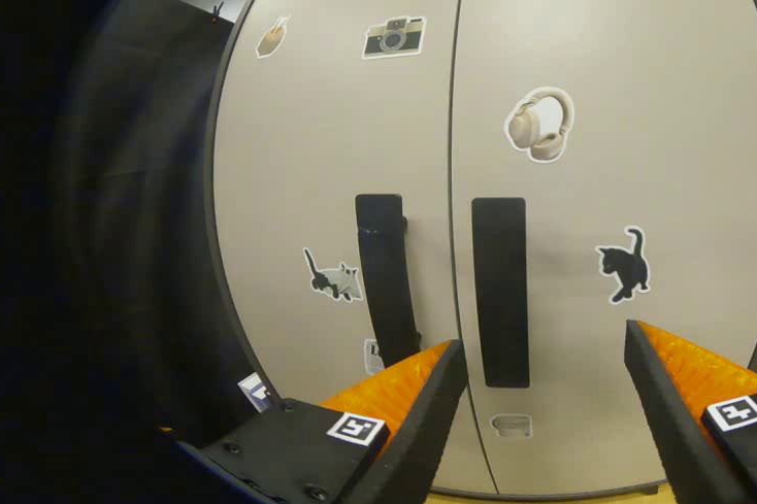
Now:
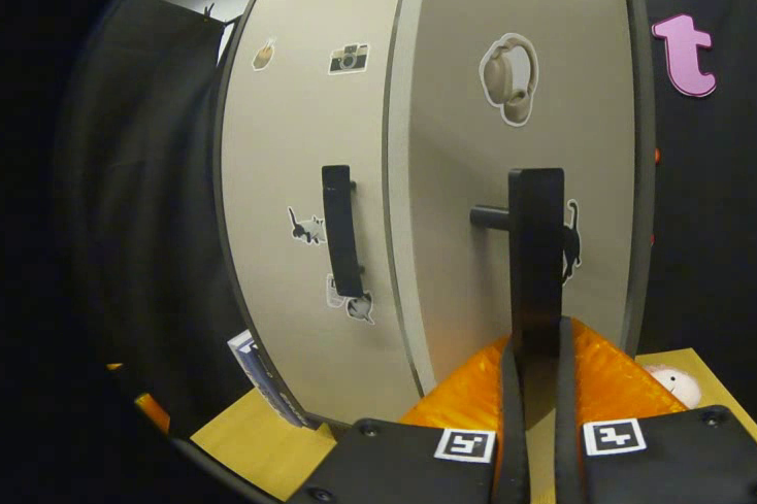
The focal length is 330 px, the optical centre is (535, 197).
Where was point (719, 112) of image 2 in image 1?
out of view
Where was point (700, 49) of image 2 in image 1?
hidden
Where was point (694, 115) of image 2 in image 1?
hidden
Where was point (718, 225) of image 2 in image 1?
out of view
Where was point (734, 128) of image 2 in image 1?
out of view
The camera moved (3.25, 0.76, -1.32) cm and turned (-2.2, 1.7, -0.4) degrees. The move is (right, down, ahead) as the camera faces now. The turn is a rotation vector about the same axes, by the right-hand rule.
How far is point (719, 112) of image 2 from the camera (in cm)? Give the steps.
Same point in image 1: out of view, so can't triangulate
Depth ~ 41.4 cm
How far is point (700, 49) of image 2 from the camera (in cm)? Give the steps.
Same point in image 1: hidden, so can't triangulate
Depth ~ 40.0 cm
